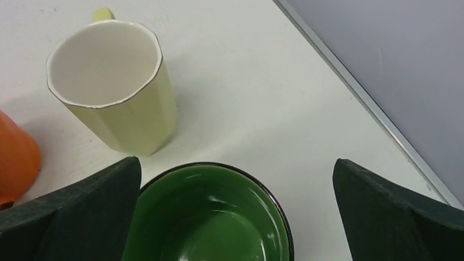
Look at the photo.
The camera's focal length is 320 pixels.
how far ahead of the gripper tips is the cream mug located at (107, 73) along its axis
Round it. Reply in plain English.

In the pointing direction, the distance still to close between the jaws and the cream mug located at (107, 73) is 13 cm.

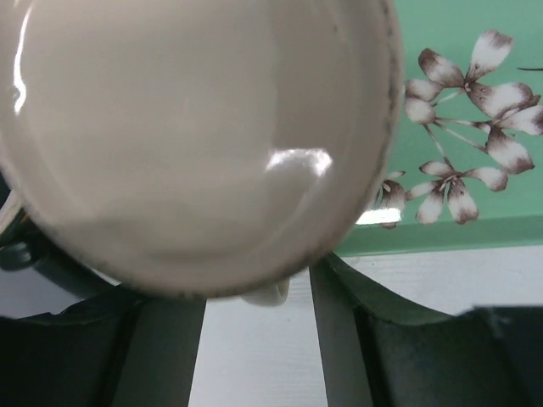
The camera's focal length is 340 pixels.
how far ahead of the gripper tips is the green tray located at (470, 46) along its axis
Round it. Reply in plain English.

In the pointing direction, the distance still to close between the jaws and the green tray located at (470, 46) is 9 cm.

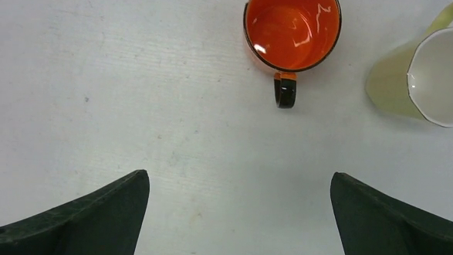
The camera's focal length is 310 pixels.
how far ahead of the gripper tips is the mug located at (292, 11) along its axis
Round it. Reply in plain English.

In the pointing direction, the distance still to close between the jaws and the mug located at (292, 11) is 24 cm.

